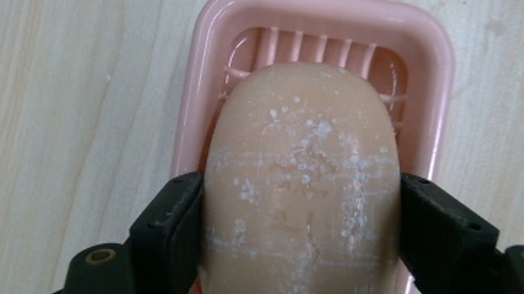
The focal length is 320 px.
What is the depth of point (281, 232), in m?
0.074
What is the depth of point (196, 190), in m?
0.084
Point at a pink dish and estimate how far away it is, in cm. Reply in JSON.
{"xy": [377, 38], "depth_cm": 11.1}
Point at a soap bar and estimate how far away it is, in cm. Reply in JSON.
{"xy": [297, 265], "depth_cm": 7.3}
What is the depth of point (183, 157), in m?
0.098
